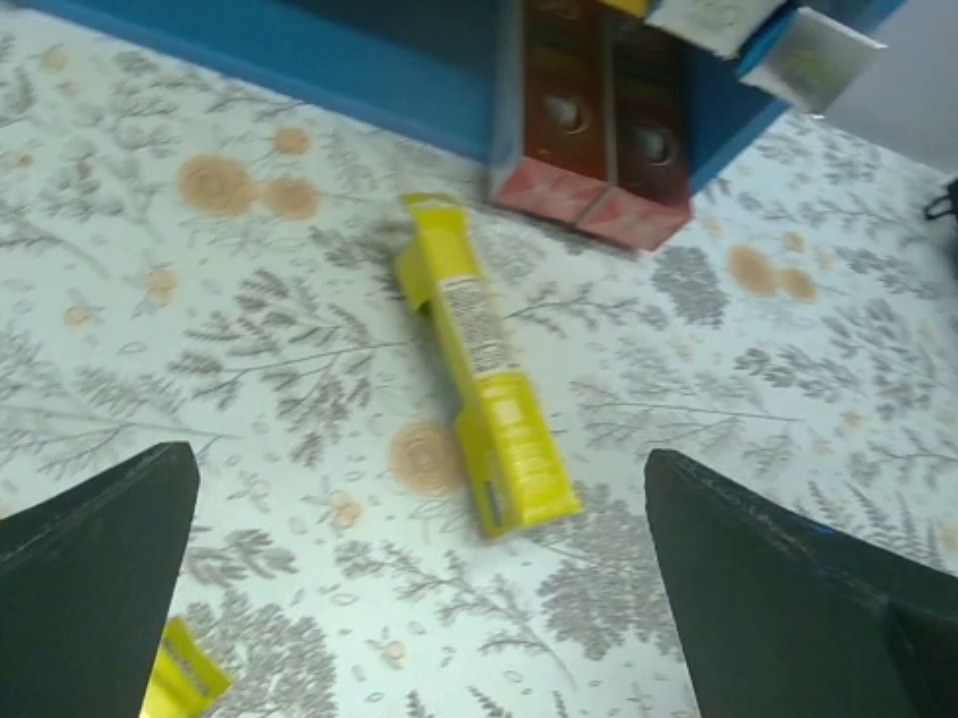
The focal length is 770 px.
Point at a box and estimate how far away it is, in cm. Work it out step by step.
Location: (547, 168)
Edges: (497, 94), (607, 101)
Size in the image = √((607 - 497)² + (101 - 94)²) = 110 px
True size ≈ 6.7 cm
Distance from the camera = focal length · true size / size in the image = 770 · 6.7 / 110 = 46.9 cm
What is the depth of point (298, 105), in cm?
44.9
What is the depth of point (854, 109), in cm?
63.5
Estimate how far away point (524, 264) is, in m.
0.46
